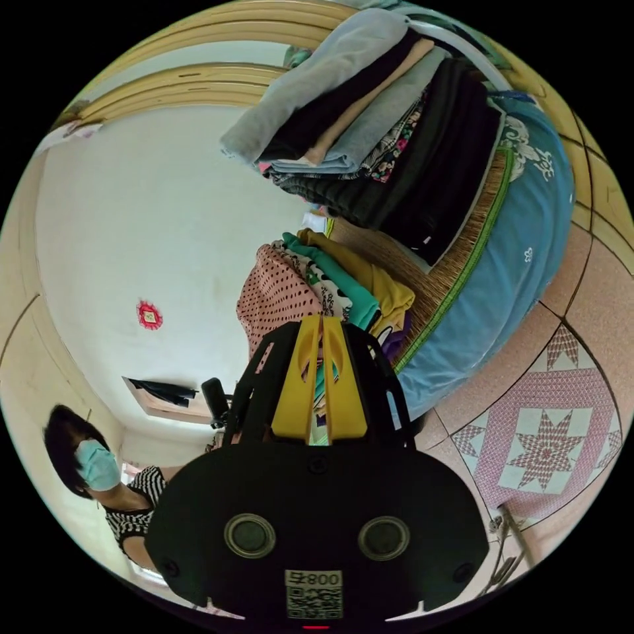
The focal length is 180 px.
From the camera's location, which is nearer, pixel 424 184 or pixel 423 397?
pixel 424 184

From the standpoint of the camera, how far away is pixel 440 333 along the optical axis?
25.3cm

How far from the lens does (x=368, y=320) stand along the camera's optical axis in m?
0.236

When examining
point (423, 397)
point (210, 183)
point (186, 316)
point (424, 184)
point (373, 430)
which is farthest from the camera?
point (186, 316)

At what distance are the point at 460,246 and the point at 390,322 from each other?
0.164 metres

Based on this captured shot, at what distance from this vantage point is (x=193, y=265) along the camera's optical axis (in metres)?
1.021

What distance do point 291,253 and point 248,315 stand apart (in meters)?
0.197

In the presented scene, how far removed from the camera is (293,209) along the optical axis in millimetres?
993

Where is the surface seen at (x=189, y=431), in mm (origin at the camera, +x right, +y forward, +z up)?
(-2491, 2695, -2089)

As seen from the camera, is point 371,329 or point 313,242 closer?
point 371,329

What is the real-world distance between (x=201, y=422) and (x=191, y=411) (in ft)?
0.768

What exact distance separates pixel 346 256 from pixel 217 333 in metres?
1.461

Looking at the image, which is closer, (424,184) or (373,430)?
(373,430)

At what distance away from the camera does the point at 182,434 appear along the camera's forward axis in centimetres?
273.7

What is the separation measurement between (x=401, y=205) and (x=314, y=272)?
172 millimetres

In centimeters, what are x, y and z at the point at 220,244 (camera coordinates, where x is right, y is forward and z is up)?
(-61.1, 100.1, 49.0)

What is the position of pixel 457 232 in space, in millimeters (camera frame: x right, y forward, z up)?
(202, 207, 133)

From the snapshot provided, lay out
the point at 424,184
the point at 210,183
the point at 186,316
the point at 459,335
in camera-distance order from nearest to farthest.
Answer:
the point at 424,184
the point at 459,335
the point at 210,183
the point at 186,316

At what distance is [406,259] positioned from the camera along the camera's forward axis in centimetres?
32.2

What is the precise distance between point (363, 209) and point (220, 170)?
3.460ft

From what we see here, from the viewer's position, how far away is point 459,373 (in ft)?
0.912

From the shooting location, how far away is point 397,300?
0.247 metres

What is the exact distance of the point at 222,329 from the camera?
4.738 feet
